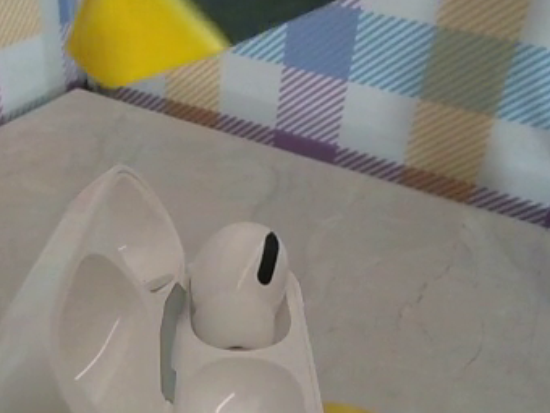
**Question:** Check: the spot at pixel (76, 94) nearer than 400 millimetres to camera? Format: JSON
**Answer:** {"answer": false}

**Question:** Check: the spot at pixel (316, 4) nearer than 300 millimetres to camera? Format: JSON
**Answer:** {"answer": true}

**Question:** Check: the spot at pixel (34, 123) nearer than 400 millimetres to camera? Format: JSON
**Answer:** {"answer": false}

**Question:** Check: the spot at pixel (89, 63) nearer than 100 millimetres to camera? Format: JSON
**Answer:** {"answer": false}

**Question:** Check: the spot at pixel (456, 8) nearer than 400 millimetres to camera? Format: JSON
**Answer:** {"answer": false}

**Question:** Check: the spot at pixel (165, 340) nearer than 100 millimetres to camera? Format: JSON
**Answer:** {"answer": true}

